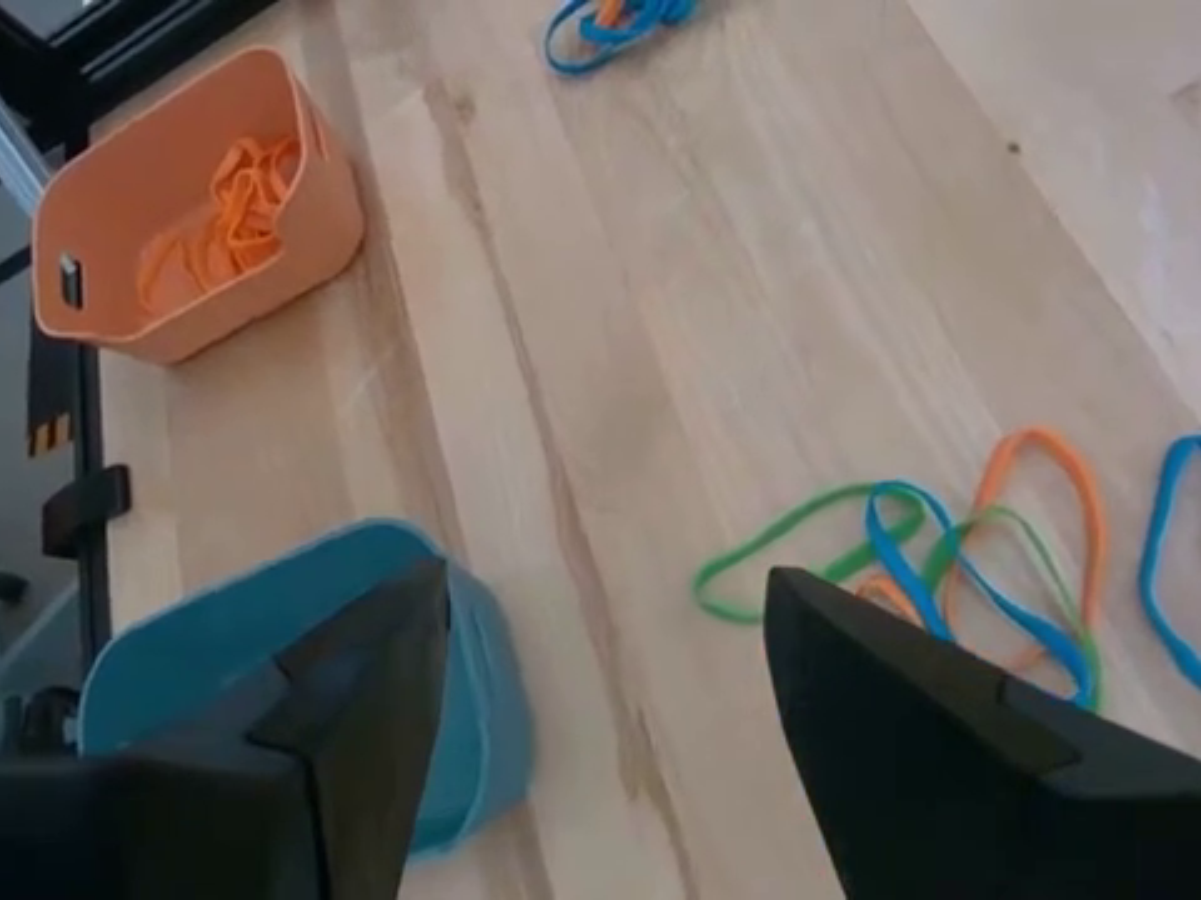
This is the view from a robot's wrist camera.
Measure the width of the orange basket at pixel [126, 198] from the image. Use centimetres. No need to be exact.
approx. 16 cm
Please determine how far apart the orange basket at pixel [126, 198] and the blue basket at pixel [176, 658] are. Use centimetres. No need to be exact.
approx. 25 cm
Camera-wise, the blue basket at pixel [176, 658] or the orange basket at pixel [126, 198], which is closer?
the blue basket
